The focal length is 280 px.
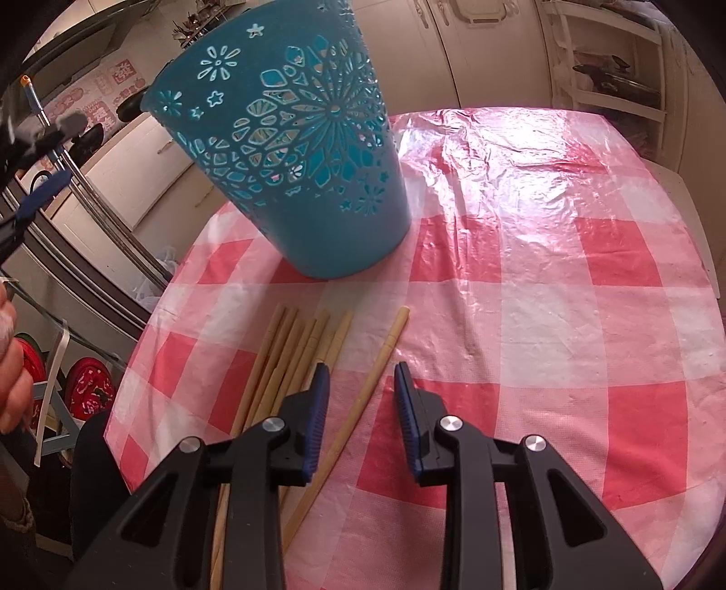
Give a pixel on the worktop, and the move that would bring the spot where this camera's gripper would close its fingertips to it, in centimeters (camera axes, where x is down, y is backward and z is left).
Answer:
[567, 295], offset (-4.1, 1.4, -10.4)

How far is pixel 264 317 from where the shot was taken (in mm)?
187

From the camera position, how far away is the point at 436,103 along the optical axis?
32.75 inches

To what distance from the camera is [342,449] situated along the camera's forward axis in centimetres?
11.7

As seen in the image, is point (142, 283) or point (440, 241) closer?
point (440, 241)

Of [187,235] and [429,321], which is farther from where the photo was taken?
[187,235]

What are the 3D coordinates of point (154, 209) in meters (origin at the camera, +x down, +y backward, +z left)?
(-0.388, -0.861, 0.859)

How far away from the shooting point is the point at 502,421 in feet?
0.32

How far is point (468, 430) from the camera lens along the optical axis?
74 millimetres

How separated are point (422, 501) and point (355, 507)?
3.0 cm

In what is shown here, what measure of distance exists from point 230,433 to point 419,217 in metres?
0.19

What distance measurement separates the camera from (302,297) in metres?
0.18

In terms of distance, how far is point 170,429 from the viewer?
6.18 inches

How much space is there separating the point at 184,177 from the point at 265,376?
4.109 ft

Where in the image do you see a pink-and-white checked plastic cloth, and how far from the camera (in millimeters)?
[499, 227], 156 millimeters

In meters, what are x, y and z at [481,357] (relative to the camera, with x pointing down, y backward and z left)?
(0.025, -0.118, -0.054)

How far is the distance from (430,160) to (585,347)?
0.649ft

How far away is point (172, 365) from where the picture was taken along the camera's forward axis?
0.641 feet

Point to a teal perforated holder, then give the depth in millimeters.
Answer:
(309, 182), 119 millimeters

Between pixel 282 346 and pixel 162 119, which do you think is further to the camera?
pixel 282 346
